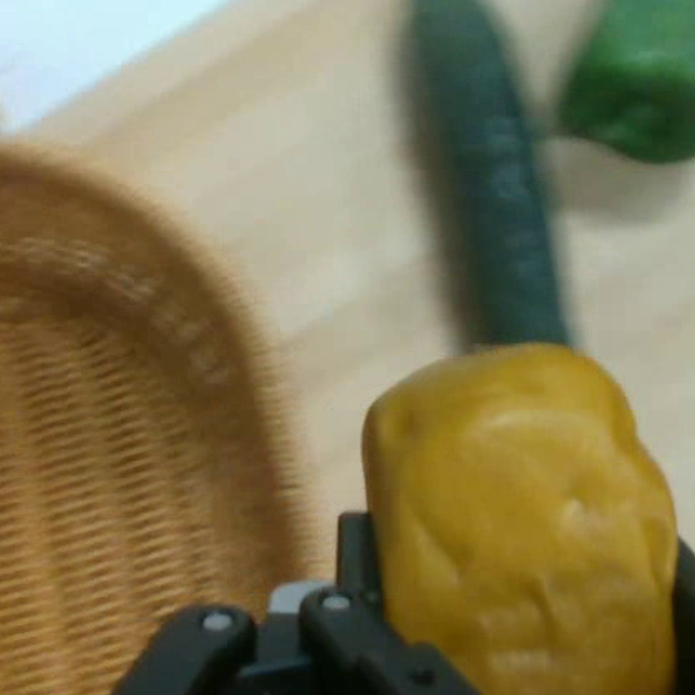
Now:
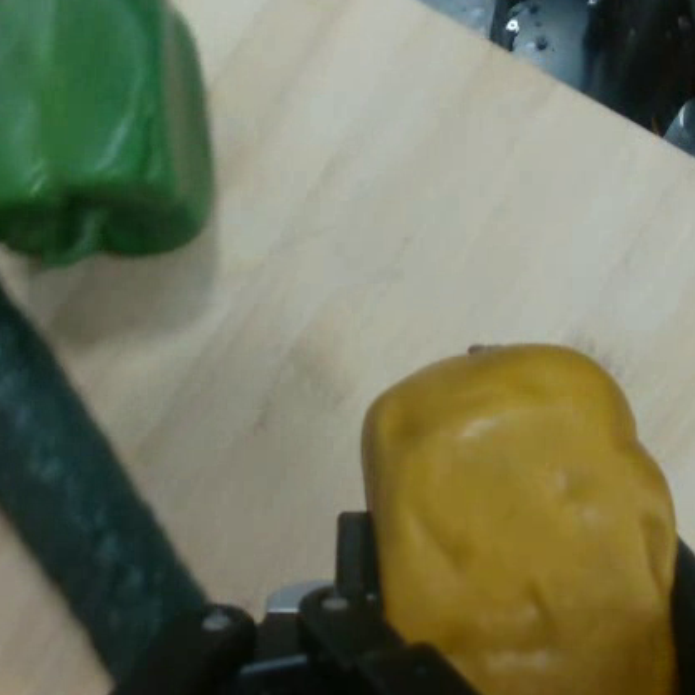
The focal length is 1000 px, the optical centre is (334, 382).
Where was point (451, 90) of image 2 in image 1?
out of view
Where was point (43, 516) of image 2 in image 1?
[512, 312]
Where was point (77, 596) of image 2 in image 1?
hidden
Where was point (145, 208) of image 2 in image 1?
[688, 118]
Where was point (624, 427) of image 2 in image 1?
moved
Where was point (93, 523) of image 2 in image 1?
[547, 333]
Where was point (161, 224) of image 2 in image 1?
[680, 138]
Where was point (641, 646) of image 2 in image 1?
moved
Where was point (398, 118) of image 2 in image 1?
out of view
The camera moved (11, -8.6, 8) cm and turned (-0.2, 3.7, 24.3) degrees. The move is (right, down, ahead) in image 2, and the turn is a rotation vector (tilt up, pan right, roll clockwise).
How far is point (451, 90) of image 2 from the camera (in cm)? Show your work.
Match in image 1: out of view, so can't triangulate
Estimated depth: about 33.6 cm
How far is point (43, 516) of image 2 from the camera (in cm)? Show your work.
Match in image 1: (512, 312)
Lens distortion: small
Corrected for the turn = (512, 312) rotated by (0.2, -3.7, -24.3) degrees = (403, 256)
Parallax in x = 403 - 43 = 360 px
Pixels from centre = 403 - 334 = 69 px
Depth = (focal length * move right - pixels from centre * move ahead) / parallax = (1000 * 11 - 69 * 8) / 360 = (11000 - 552) / 360 = 10448 / 360 = 29.0 cm
